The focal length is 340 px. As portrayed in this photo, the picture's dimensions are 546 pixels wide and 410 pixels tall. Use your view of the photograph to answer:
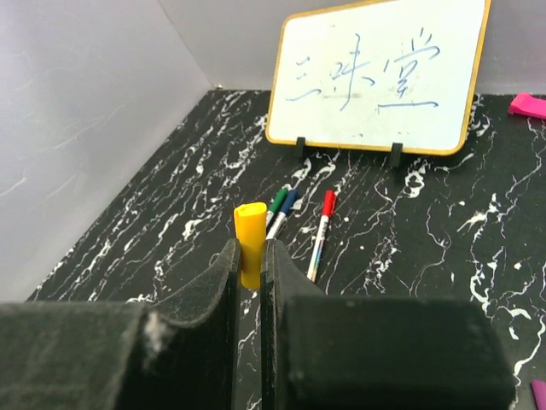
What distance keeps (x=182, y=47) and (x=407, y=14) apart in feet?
1.740

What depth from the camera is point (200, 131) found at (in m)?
0.730

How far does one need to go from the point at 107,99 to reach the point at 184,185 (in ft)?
0.834

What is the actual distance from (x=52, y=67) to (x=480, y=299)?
0.743 m

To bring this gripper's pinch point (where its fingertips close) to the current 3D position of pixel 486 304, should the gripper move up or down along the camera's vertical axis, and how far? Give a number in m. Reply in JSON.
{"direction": "down", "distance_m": 0.075}

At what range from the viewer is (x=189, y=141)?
2.367ft

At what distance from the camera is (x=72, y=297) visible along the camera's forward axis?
567 millimetres

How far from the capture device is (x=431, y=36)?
42.5 cm

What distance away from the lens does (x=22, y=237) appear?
61.9 cm

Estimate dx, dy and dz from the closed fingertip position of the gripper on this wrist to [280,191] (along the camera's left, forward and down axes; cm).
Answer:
(-1.8, 35.5, -4.1)

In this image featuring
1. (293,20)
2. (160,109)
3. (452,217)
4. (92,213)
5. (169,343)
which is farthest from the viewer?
(160,109)

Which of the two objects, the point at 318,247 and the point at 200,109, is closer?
the point at 318,247

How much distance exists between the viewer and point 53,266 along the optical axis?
651 millimetres

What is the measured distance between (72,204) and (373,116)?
596 mm

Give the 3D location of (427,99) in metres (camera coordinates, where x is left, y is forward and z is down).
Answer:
(-0.196, 0.423, -0.138)

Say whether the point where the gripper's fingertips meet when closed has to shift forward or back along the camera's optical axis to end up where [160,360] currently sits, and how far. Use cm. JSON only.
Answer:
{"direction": "back", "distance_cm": 11.1}

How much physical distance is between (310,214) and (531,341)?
0.271m

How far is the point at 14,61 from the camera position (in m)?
0.558

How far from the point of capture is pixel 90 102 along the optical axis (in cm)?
65.8

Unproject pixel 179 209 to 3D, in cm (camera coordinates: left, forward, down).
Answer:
(16.6, 59.4, 0.3)

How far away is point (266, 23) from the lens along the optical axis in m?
0.611

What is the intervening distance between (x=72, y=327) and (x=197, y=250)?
496mm

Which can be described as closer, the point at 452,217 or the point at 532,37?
the point at 452,217

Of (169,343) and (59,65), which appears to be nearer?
(169,343)

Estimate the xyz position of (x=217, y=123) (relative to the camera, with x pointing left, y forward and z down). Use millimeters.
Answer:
(119, 720, -182)

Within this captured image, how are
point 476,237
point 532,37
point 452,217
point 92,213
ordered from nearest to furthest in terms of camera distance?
point 476,237, point 452,217, point 532,37, point 92,213

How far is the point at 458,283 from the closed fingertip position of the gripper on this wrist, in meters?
0.278
